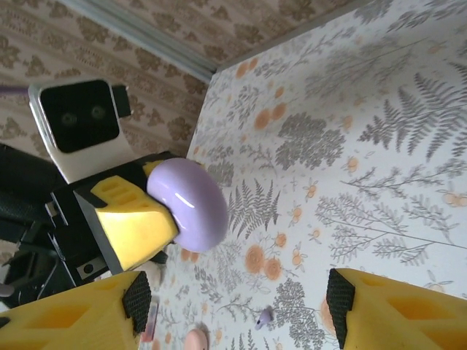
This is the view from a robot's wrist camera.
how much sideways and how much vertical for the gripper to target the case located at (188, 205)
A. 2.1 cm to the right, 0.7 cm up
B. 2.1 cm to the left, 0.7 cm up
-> B
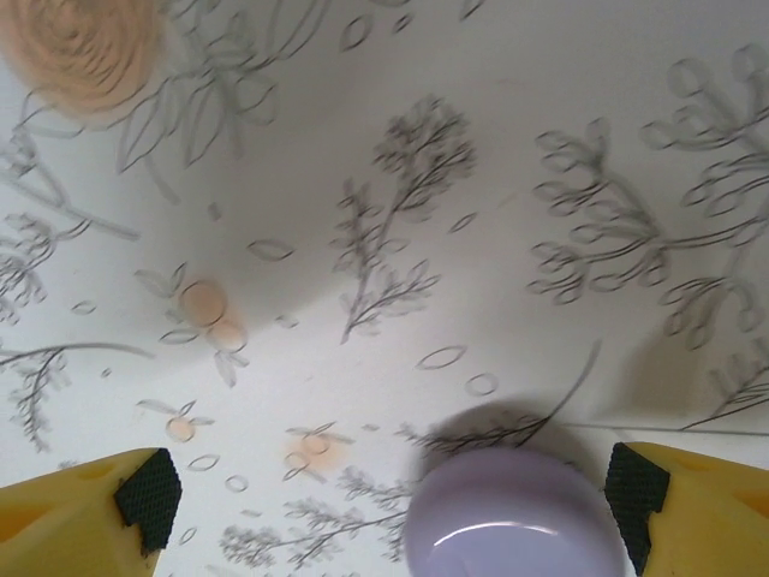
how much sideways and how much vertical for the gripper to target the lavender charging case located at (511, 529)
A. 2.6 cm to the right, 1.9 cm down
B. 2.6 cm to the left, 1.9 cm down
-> A
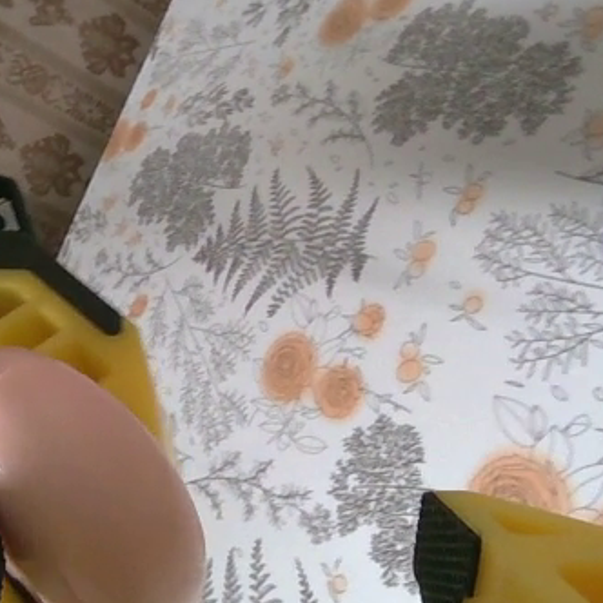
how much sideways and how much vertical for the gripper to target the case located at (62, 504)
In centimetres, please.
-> 1.8 cm to the left, 0.9 cm up
